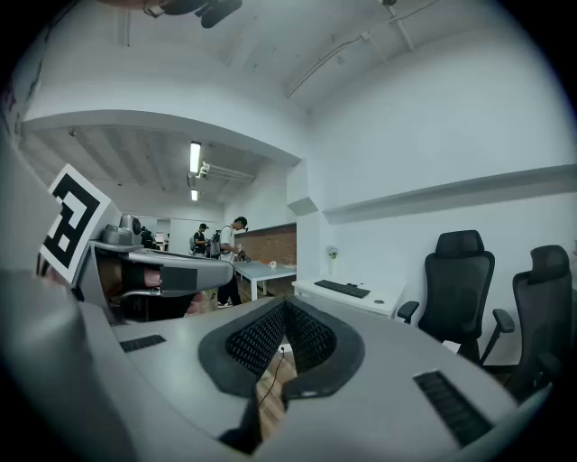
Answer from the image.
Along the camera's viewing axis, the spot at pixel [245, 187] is 351.8 cm out.
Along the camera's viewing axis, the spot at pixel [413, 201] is 75.8 cm out.
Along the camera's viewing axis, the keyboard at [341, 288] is 84.0 cm out.
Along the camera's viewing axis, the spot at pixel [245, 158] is 269.0 cm out.
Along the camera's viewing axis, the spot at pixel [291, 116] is 135.1 cm out.
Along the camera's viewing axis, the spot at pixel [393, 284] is 85.0 cm out.
